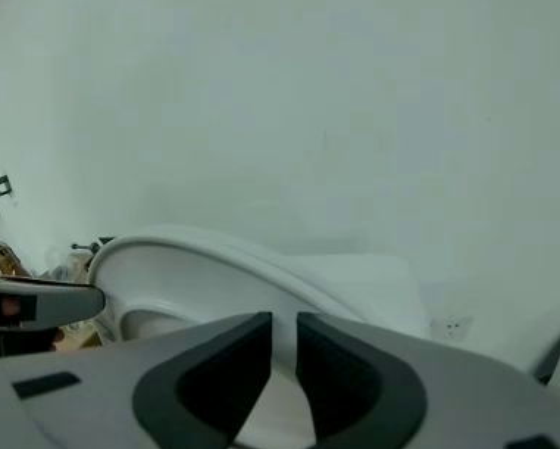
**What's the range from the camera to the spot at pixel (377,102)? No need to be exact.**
0.23 m

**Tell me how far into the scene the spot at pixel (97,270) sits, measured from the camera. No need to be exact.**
0.16 m

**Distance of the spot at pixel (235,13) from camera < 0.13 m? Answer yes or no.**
No

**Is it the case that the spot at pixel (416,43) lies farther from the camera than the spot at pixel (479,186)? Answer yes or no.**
No

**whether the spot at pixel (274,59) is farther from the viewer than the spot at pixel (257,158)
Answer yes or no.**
No

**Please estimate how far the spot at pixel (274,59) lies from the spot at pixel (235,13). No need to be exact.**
0.09 m

